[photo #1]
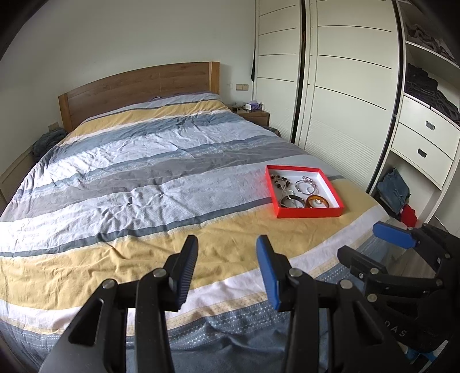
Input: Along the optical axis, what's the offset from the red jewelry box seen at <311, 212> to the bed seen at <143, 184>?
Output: 0.4 feet
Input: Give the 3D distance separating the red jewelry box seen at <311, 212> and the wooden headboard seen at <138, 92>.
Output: 6.1 feet
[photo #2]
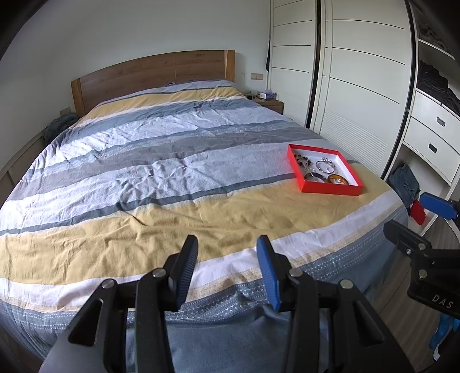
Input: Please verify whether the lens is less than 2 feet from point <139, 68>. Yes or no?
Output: no
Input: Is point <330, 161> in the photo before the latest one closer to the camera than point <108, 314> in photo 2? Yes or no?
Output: no
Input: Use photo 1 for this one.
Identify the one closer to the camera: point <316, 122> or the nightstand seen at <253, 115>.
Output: point <316, 122>
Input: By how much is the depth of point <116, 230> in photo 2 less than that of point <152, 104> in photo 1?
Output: 3.4 feet
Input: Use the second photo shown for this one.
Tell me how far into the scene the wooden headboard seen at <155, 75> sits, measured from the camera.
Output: 4.6 feet
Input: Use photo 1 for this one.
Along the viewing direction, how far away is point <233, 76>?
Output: 5.9 feet
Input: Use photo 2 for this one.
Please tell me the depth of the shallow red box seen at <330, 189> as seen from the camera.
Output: 1.3 feet
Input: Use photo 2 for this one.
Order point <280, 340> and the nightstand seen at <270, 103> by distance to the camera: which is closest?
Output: point <280, 340>
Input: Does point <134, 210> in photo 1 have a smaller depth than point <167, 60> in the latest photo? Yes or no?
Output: yes
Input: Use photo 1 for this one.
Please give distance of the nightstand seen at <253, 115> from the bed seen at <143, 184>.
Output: 5.2 feet
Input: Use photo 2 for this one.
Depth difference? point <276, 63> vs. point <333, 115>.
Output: 1.3 feet
